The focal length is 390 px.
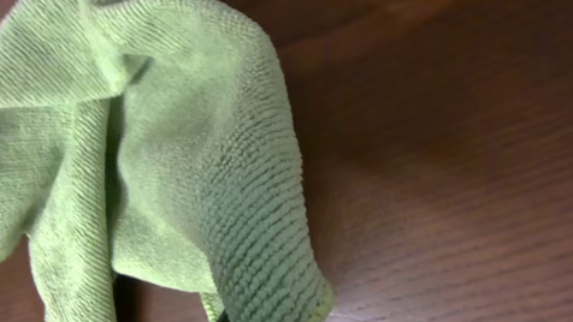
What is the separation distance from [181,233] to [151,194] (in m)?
0.02

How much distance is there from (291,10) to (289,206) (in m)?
0.13

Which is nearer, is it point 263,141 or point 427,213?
point 263,141

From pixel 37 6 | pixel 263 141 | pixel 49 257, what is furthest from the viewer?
pixel 49 257

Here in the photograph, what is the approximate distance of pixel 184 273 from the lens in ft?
0.55

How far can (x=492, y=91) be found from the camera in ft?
0.53

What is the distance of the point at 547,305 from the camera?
15.1 centimetres

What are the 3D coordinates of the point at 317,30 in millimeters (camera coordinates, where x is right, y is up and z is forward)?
(14, 59, 181)

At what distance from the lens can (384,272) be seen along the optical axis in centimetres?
16.7

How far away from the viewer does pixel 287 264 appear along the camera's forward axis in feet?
0.24

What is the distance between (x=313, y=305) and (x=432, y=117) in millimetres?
117

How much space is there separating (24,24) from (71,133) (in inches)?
1.90

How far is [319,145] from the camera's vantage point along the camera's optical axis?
177mm

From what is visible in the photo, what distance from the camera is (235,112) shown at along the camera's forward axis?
99mm

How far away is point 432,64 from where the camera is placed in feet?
0.55

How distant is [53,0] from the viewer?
14.9 cm

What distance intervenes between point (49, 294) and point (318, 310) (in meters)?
0.17

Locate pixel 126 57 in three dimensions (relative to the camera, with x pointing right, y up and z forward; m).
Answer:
(-0.064, 0.042, 0.155)

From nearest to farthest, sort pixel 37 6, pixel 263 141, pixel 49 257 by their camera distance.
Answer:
pixel 263 141 → pixel 37 6 → pixel 49 257

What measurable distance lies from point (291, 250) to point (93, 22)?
0.409 feet

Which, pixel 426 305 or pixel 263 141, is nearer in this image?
pixel 263 141

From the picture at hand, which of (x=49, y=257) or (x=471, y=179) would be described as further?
(x=49, y=257)

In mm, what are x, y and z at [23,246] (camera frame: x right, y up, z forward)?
(-156, -51, 219)
